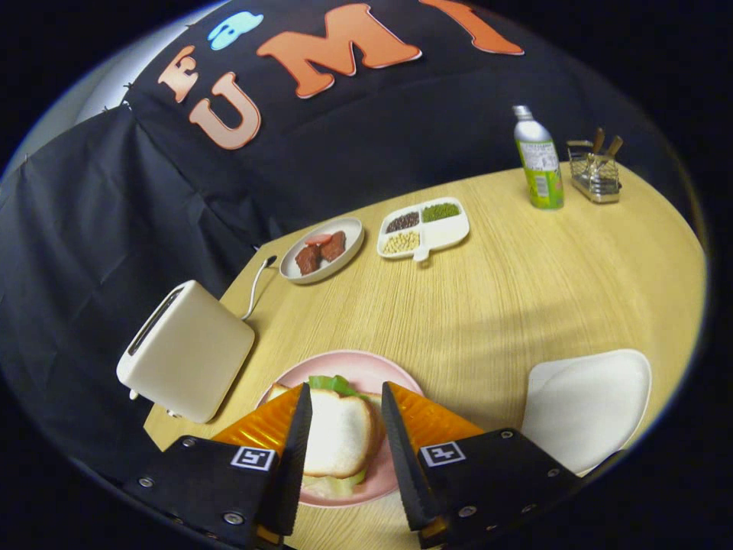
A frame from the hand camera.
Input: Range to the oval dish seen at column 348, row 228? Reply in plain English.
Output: The oval dish seen at column 348, row 228 is at a depth of 55.9 cm.
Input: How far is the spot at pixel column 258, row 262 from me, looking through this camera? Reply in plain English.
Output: Along the camera's viewing axis, the spot at pixel column 258, row 262 is 71.1 cm out.
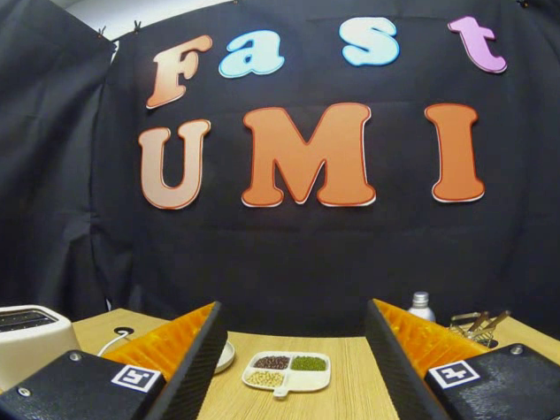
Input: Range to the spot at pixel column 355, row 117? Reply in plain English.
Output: The spot at pixel column 355, row 117 is at a depth of 75.5 cm.
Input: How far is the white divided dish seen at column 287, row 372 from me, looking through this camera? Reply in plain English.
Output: Along the camera's viewing axis, the white divided dish seen at column 287, row 372 is 46.0 cm out.
